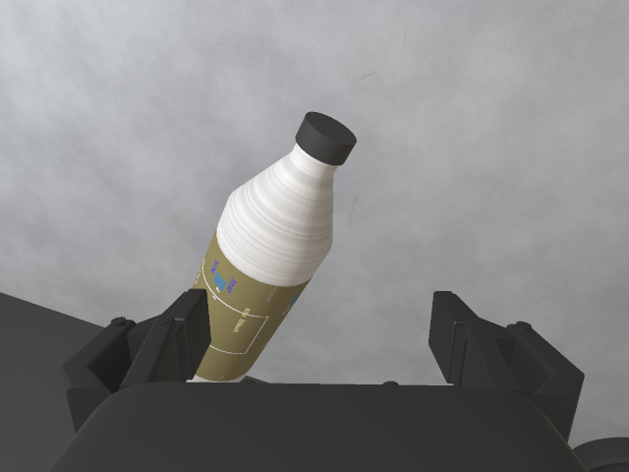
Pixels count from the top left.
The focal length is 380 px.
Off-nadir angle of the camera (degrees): 35
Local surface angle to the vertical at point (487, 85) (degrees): 90
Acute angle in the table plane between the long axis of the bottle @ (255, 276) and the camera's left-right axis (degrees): 64
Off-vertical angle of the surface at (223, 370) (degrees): 67
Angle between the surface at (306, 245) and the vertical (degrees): 46
